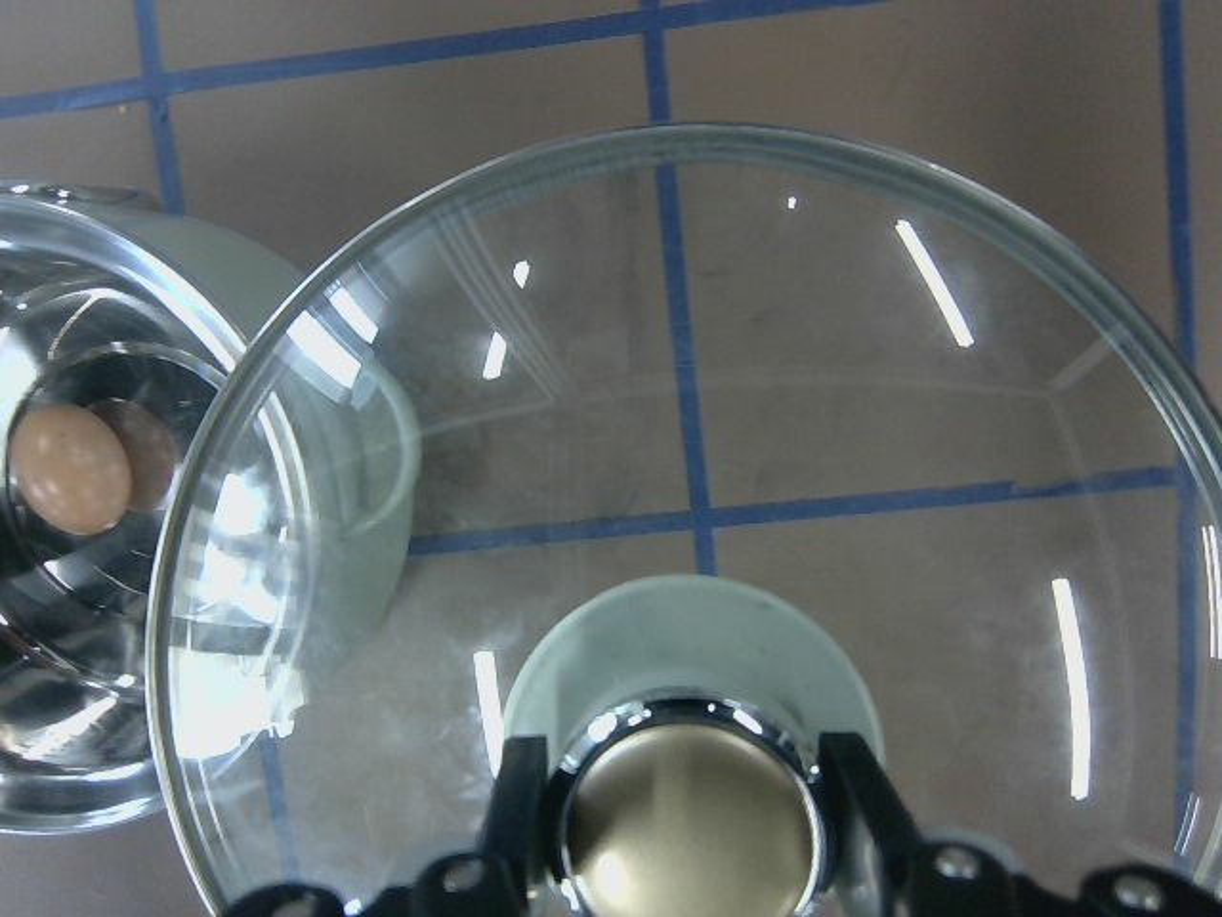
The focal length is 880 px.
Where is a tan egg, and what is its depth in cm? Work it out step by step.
Location: (69, 467)
Edges: (70, 405), (70, 532)
Size in the image = 532 - 405 = 127 px
Physical size ≈ 5.5 cm
Distance from the camera = focal length × physical size / size in the image = 880 × 5.5 / 127 = 38.1 cm
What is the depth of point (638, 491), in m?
0.41
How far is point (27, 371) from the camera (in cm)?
39.8
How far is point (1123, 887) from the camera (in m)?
0.10
